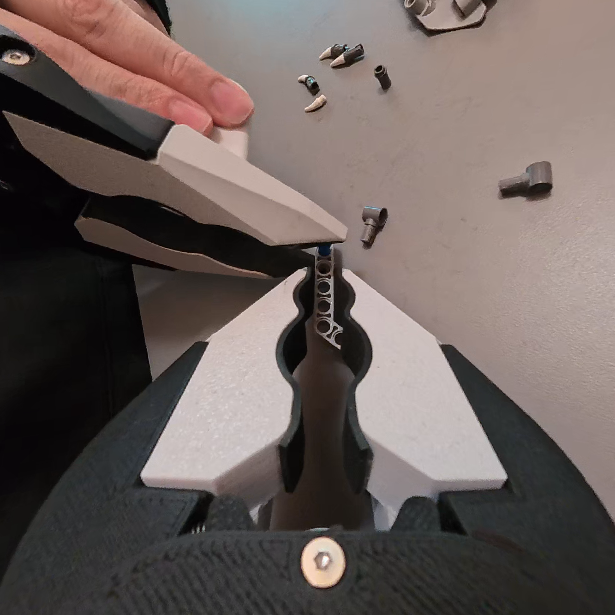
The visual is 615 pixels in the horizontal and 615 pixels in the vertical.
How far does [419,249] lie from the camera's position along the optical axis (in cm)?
14.3

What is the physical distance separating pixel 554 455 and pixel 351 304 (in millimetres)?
61

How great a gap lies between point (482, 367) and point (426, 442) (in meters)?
0.062

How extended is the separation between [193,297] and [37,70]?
12.8cm

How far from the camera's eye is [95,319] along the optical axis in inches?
9.10

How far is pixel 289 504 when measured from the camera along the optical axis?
5.74 inches

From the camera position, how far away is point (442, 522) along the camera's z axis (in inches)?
2.39

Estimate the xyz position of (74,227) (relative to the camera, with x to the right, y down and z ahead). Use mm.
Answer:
(-94, -33, 156)

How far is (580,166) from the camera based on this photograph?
11.8 centimetres

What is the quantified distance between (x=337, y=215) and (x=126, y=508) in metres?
0.138

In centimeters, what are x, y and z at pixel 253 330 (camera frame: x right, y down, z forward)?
(-1.4, 0.6, 9.9)

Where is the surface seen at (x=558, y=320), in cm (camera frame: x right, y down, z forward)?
(7.8, 0.4, 11.1)

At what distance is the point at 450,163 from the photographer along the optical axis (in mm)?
145

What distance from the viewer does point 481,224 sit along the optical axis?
5.20 inches

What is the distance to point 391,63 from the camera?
0.573ft

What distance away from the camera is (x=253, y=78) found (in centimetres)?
23.4

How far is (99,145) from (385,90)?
130 mm
